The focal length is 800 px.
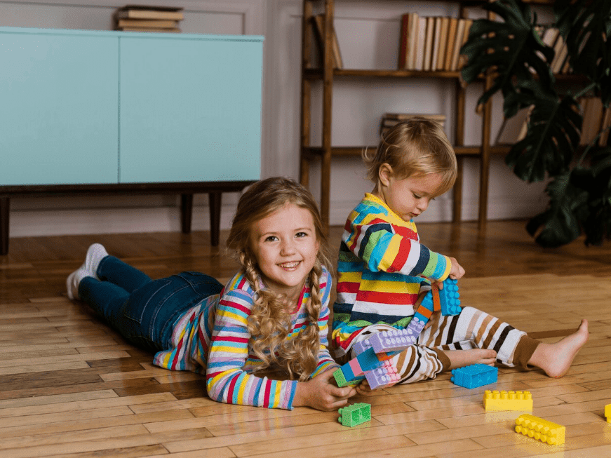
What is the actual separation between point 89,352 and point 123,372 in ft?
0.63

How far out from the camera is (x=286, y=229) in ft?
4.91

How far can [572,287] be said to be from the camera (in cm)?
269

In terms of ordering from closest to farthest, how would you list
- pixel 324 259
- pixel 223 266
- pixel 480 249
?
pixel 324 259, pixel 223 266, pixel 480 249

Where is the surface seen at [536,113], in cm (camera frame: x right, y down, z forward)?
(98, -49, 334)

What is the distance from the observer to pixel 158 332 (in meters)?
1.78

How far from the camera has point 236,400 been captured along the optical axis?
1.49 m

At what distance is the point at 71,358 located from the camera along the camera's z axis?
1.81 m

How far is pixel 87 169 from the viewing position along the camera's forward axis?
3166 mm

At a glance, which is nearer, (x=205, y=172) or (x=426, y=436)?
(x=426, y=436)

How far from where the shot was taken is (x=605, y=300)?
98.7 inches

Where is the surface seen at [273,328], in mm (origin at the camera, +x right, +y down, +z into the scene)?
(-61, 188, 1502)

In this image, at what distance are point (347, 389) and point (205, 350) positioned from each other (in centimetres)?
35

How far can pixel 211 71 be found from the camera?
10.8 feet

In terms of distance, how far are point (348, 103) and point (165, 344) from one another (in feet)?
8.49

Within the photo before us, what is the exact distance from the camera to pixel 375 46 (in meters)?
4.11

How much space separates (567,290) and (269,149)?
1.81m

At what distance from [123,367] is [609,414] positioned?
1003 millimetres

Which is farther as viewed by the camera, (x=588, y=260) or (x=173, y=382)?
(x=588, y=260)

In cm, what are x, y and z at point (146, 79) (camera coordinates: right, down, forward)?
(-63, -60, 320)

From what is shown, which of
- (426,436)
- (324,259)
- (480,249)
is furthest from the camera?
(480,249)

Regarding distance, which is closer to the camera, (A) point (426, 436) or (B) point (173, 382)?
(A) point (426, 436)

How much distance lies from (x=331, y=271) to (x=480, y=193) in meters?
2.68
